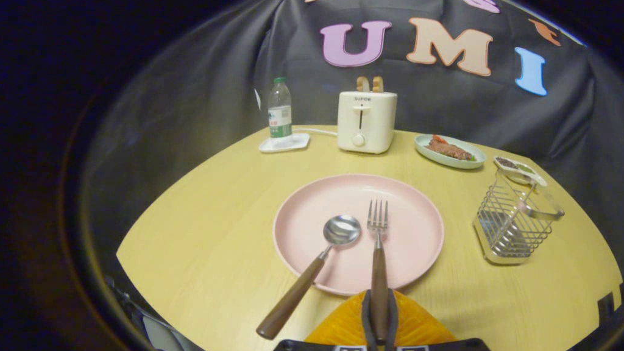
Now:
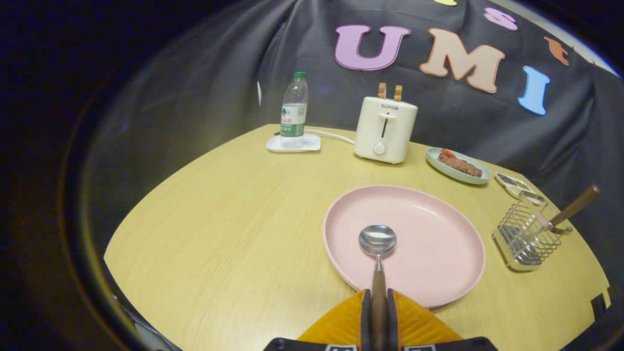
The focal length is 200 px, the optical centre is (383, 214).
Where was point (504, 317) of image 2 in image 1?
[466, 317]
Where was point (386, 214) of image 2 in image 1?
[352, 203]
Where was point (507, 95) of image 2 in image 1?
[503, 78]
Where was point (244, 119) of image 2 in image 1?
[245, 124]
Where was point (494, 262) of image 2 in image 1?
[473, 254]
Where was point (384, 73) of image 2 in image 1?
[375, 67]
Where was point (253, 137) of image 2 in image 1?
[250, 140]
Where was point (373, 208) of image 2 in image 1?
[338, 198]
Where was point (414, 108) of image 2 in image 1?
[391, 97]
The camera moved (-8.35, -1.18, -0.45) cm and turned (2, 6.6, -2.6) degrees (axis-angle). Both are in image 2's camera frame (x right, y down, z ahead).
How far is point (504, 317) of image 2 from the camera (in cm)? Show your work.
Match in image 1: (466, 317)
Lens distortion: too large to triangulate
Depth by eye ≈ 17.1 cm
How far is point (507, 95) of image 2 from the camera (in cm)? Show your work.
Match in image 1: (503, 78)
Lens distortion: too large to triangulate
Depth by eye ≈ 60.5 cm
